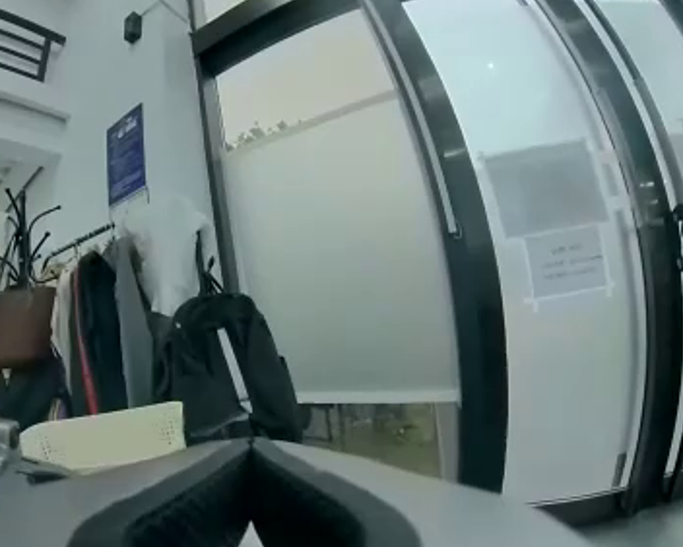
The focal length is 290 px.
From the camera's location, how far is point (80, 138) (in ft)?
3.982

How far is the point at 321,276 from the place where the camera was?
1.231 metres

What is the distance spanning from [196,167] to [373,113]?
0.810m

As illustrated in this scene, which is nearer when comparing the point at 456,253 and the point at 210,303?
the point at 210,303

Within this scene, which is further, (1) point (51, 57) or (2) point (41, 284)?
(1) point (51, 57)

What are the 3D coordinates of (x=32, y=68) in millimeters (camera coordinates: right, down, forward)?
(-2163, -1707, 1187)

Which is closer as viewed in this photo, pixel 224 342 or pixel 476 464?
pixel 224 342

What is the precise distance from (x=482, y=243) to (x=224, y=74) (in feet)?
5.050

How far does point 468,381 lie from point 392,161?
2.846 feet

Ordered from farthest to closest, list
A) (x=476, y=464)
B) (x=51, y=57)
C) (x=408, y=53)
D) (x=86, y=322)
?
(x=51, y=57) → (x=408, y=53) → (x=476, y=464) → (x=86, y=322)

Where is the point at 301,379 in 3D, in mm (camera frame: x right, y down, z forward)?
(-161, 467, 1243)

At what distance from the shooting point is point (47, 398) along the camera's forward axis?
0.593m

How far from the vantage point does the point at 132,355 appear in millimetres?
654

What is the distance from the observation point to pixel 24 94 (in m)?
0.971

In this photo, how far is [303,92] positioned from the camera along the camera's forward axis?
1.287m

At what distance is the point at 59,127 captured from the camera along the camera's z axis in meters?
1.267

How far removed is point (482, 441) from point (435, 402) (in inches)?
9.13

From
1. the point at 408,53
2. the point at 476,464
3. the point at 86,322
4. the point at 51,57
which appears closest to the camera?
the point at 86,322

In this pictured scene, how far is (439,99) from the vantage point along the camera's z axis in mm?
1089

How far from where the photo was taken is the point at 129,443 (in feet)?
1.472

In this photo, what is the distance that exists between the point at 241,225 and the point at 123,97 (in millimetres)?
943

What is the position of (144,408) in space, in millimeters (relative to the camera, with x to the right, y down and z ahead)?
(-405, 290, 485)

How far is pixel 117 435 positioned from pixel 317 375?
0.871m
